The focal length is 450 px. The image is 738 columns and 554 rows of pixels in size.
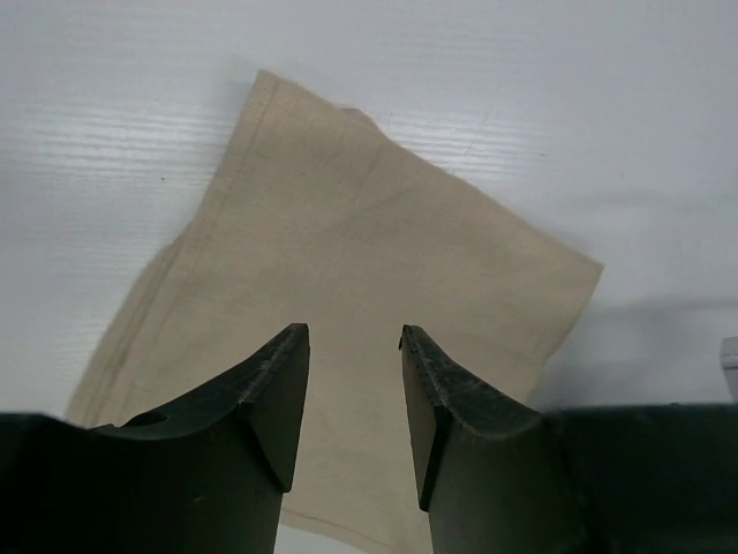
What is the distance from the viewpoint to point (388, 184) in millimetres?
266

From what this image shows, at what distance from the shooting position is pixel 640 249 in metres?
0.315

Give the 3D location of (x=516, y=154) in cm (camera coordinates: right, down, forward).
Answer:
(8.9, -8.0, 27.9)

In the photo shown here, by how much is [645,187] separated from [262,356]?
0.299 meters

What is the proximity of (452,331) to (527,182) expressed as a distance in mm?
106

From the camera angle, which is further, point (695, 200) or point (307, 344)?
point (695, 200)

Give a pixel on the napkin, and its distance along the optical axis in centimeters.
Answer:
[381,242], 27.2 centimeters

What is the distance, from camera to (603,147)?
29.0cm

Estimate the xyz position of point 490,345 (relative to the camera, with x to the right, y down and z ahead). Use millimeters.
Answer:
(80, 42, 305)

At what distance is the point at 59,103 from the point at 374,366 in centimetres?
22.1

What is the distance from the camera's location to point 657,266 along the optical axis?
32.2cm

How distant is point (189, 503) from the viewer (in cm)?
5.8

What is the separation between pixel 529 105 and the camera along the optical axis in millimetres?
273

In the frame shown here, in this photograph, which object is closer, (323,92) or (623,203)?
(323,92)

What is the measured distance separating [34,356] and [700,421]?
30.0cm

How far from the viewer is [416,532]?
327 mm

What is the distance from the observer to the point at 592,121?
0.285 meters

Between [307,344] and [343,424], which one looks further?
[343,424]
